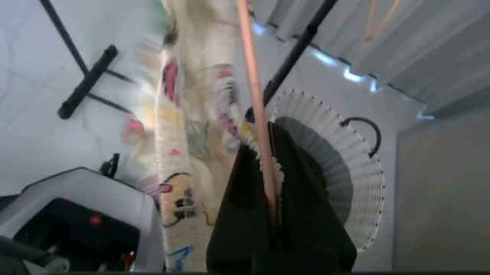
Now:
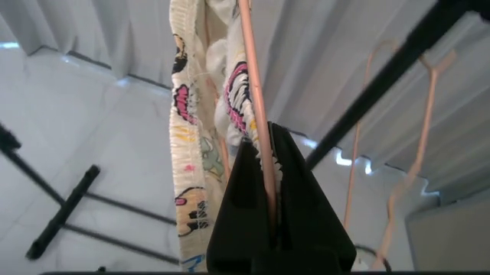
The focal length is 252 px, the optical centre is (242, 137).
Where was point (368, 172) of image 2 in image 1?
[373, 90]
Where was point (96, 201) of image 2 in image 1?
[115, 77]
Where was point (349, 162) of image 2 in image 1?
[356, 77]
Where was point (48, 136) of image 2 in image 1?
[66, 12]
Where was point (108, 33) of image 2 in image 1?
out of view
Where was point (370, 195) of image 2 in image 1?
[370, 111]
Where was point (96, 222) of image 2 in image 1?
[116, 96]
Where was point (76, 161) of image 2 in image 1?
[95, 40]
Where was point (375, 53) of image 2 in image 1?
out of view
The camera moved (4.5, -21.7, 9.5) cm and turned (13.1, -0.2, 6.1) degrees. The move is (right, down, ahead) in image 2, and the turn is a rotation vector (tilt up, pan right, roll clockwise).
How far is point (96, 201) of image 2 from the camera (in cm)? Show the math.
Same point in image 1: (115, 77)
Lens distortion: small
Without the rotation = (115, 77) rotated by (-13.1, 0.2, -6.1) degrees = (116, 149)
Disparity in y = 149 - 201 = -52 px
Pixels from centre = 149 - 137 = 12 px
Depth = (focal length · move down - pixels from centre · move ahead) / disparity = (252 · (-21.7) - 12 · 9.5) / (-52) = (-5468.4 - 114) / (-52) = -5582.4 / (-52) = 107.4 cm
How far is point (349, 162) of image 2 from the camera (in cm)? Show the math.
Same point in image 1: (356, 77)
Lens distortion: small
Without the rotation = (356, 77) rotated by (-13.1, 0.2, -6.1) degrees = (350, 124)
Disparity in y = 124 - 162 = -38 px
Pixels from centre = 124 - 137 = -13 px
Depth = (focal length · move down - pixels from centre · move ahead) / disparity = (252 · (-21.7) - (-13) · 9.5) / (-38) = (-5468.4 - (-123.5)) / (-38) = -5344.9 / (-38) = 140.7 cm
